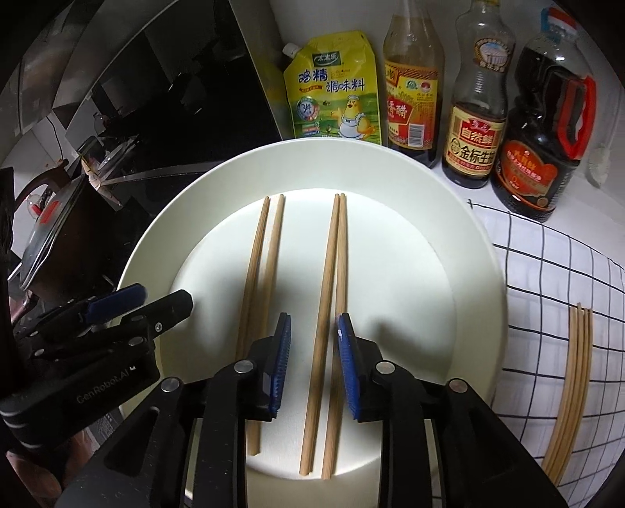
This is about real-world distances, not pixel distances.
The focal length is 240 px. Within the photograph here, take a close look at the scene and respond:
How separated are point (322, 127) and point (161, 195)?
32.7 centimetres

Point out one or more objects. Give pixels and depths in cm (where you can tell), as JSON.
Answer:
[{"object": "yellow seasoning pouch", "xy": [332, 90], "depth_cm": 25.3}, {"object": "checked cloth", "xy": [547, 254]}, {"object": "white bowl", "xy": [479, 250], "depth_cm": 12.3}]

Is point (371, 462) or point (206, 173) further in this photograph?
point (206, 173)

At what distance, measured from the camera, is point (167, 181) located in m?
0.409

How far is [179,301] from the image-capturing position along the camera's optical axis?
0.434 feet

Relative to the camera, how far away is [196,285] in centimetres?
21.6

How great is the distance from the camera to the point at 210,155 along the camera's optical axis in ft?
1.161

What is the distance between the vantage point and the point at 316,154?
21.0cm

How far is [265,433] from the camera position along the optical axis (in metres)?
0.139

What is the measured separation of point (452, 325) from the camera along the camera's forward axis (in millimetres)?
150

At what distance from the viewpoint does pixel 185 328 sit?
0.195 meters

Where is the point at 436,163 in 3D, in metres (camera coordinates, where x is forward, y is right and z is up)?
(0.266, 0.161, 0.136)

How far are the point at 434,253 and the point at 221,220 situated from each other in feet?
0.711

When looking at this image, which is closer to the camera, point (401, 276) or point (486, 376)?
point (486, 376)

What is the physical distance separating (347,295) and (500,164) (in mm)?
237

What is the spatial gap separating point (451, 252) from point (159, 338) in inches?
10.60

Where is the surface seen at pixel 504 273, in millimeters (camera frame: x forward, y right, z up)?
(178, 184, -6)

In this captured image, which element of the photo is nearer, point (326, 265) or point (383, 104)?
point (326, 265)
